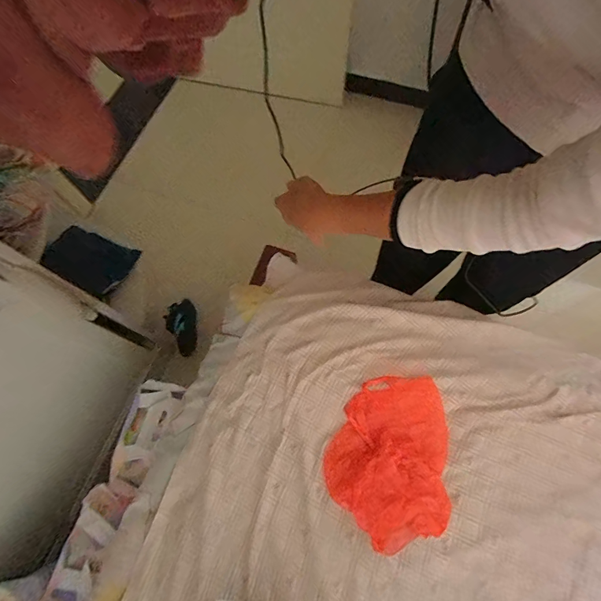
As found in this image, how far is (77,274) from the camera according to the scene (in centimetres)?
117.3

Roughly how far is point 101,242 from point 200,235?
349mm

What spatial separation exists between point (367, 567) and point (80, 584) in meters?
0.520

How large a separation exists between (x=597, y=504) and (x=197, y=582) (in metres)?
0.668

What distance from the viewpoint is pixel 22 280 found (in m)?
0.605

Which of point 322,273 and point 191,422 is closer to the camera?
point 191,422

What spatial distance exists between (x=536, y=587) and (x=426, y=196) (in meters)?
0.637

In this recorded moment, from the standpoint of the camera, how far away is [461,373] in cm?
64.1

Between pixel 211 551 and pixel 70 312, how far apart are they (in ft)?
1.784

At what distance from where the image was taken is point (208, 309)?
4.269 ft

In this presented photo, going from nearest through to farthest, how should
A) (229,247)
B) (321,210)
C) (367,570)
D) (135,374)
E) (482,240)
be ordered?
(482,240) < (321,210) < (367,570) < (135,374) < (229,247)

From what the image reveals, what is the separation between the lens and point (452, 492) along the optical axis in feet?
1.950

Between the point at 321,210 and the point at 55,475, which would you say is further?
the point at 55,475

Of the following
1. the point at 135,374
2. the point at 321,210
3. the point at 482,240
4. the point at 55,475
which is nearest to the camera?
the point at 482,240

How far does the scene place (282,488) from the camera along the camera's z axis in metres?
0.590

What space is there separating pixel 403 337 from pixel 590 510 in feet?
1.355

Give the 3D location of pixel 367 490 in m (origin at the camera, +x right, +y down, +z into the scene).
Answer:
(0.109, 0.308, 0.571)

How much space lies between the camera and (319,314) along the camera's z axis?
0.649 meters

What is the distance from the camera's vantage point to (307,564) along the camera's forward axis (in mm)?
554

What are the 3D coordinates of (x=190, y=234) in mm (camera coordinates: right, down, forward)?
(-434, -260, 1396)

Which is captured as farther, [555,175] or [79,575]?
[79,575]

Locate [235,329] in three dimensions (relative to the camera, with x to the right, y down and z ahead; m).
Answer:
(-0.124, 0.056, 0.670)

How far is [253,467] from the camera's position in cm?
59.9
